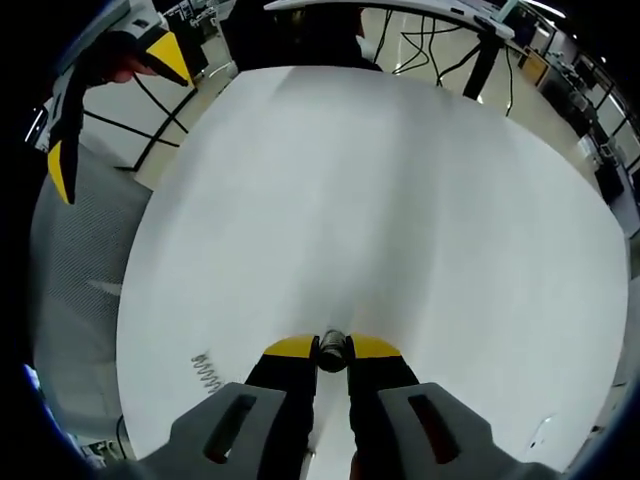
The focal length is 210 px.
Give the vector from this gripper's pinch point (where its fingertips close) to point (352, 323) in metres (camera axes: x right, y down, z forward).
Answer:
(0.013, -0.005, 0.018)

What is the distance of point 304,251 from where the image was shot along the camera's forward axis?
0.161 meters

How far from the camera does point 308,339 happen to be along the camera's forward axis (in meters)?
0.100

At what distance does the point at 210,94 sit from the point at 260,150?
2.151 metres

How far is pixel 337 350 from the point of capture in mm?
96

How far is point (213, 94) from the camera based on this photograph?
1436mm

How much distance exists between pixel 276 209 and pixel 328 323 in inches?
3.94

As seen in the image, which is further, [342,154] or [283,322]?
[342,154]

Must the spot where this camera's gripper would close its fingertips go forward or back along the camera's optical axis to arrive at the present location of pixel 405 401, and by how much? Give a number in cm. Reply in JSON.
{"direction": "back", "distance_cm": 7.7}

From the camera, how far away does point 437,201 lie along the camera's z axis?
166 millimetres

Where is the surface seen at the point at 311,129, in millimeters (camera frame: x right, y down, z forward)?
(-17, -119, 197)

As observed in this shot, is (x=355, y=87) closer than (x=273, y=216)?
No

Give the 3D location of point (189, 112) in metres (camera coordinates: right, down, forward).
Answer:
(-1.311, -1.248, 1.390)

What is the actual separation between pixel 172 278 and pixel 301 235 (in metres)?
0.134

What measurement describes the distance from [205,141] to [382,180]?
0.214 meters

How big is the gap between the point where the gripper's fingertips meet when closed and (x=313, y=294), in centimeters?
3.9

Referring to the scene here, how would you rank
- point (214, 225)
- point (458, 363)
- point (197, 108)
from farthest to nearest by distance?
point (197, 108), point (214, 225), point (458, 363)

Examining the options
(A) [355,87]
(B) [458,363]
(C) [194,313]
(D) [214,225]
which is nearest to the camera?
(B) [458,363]

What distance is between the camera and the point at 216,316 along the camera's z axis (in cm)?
14.9

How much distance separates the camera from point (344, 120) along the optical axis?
7.81 inches

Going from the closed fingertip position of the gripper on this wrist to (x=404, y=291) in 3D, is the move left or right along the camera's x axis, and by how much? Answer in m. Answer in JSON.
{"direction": "right", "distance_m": 0.052}

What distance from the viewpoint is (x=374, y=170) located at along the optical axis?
0.178 m

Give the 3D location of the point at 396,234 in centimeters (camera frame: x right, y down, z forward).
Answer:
(5.3, -0.8, 16.0)

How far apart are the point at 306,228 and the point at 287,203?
1.13 inches

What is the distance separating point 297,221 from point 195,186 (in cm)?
12.6

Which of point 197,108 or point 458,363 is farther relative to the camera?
point 197,108

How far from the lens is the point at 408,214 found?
0.539ft
